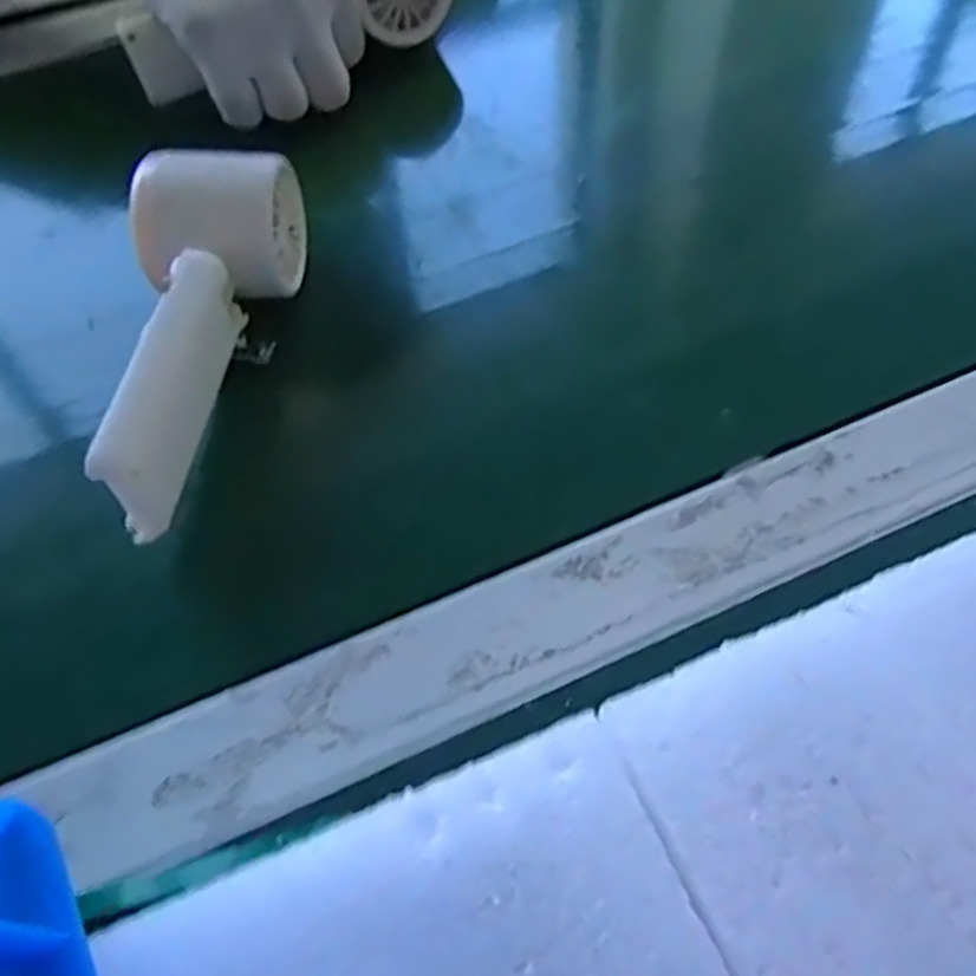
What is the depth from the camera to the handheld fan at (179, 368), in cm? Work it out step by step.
Edges: (219, 151), (155, 540)
True size parallel to the image plane ≈ 14.1 cm
Apparent size = √((219 - 155)² + (540 - 151)²) = 394 px
Focal length ≈ 830 px
Depth = focal length × true size / apparent size = 830 × 14.1 / 394 = 29.7 cm
